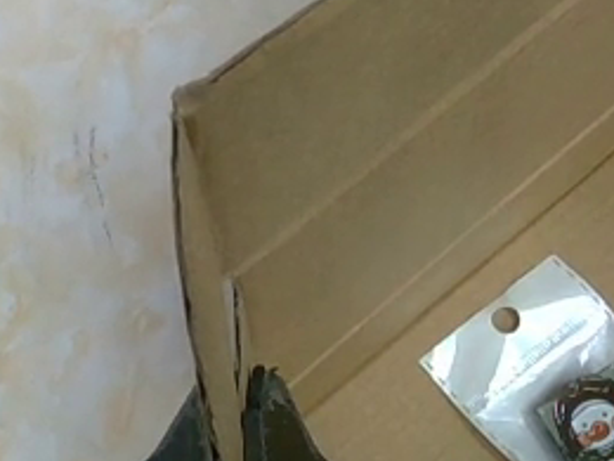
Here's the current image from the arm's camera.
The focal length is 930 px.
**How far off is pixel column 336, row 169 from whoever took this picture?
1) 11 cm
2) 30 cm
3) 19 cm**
1) 11 cm

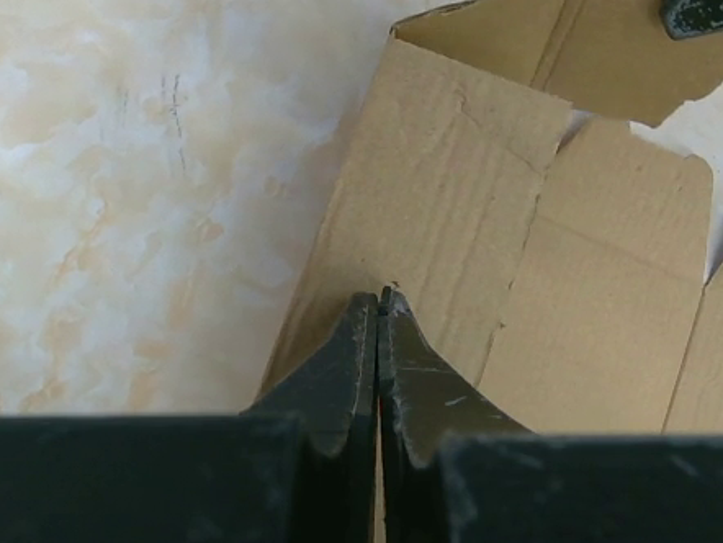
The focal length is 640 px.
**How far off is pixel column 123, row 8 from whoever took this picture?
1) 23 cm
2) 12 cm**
1) 23 cm

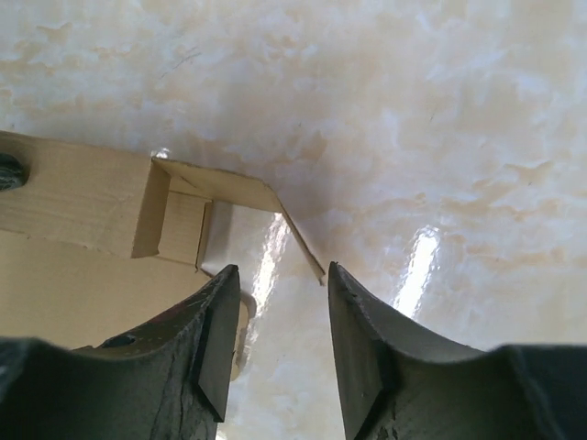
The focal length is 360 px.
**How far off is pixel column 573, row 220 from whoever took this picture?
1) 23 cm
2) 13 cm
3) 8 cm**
1) 23 cm

